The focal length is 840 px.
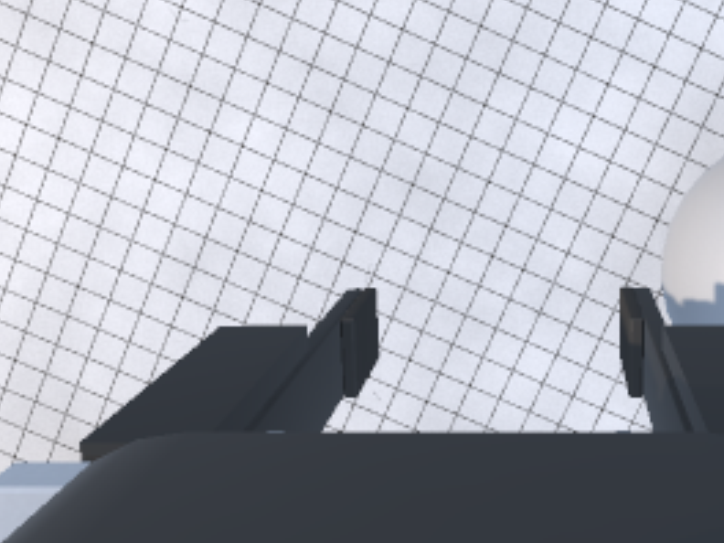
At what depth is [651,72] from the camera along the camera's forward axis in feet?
0.684

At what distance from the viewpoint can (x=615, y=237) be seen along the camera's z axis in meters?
0.221

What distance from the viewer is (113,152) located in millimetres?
245

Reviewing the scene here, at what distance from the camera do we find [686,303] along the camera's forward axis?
0.174 meters

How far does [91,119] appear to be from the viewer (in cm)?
24.4

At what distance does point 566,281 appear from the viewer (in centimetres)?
22.7

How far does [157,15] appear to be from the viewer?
0.233 meters
